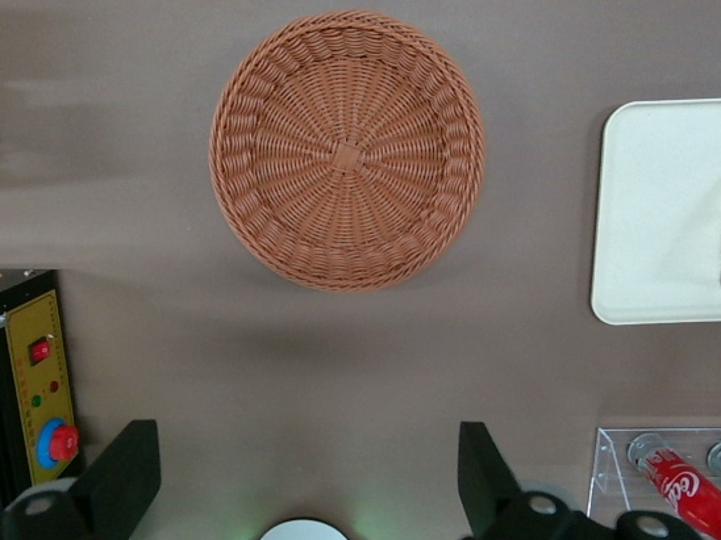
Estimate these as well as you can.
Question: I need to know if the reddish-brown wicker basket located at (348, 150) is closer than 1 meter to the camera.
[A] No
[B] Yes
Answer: B

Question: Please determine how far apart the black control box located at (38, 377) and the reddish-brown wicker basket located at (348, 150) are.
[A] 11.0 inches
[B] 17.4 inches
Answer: B

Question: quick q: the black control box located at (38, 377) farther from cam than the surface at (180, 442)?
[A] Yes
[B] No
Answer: B

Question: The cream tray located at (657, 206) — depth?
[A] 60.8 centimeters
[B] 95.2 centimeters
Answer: A

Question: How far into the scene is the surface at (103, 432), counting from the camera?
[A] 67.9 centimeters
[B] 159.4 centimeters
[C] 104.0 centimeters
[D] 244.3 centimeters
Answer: A

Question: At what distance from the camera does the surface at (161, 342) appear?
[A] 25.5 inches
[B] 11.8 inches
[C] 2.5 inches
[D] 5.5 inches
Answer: A

